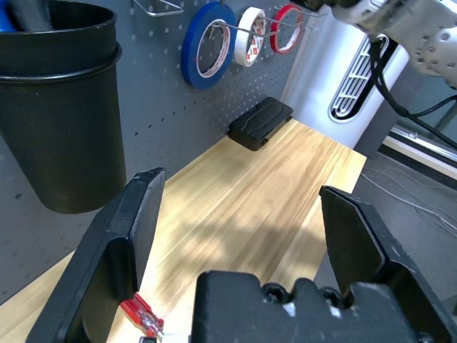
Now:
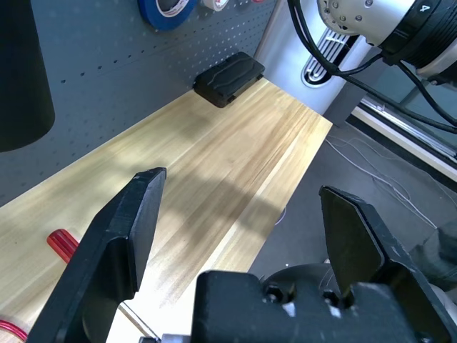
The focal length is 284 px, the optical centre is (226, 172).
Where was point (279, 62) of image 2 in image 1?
[305, 102]
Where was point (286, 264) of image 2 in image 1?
hidden
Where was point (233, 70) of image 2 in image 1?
[263, 115]
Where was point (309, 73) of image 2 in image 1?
[336, 110]
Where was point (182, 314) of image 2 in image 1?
out of view
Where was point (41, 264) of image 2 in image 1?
hidden
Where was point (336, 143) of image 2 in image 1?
[371, 175]
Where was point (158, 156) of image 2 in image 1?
[201, 201]
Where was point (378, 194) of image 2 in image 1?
[424, 225]
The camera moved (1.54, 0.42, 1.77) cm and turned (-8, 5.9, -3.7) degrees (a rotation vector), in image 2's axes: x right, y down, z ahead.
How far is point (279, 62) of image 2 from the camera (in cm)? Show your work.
Same point in image 1: (305, 102)
Lens distortion: small
Without the rotation = (305, 102) rotated by (8, -5.9, 3.7) degrees = (283, 65)
Parallax in x = 283 − 279 = 4 px, too small to triangulate
Depth ≈ 98.2 cm
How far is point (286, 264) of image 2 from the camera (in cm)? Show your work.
Same point in image 1: hidden, so can't triangulate
Depth ≈ 108.5 cm
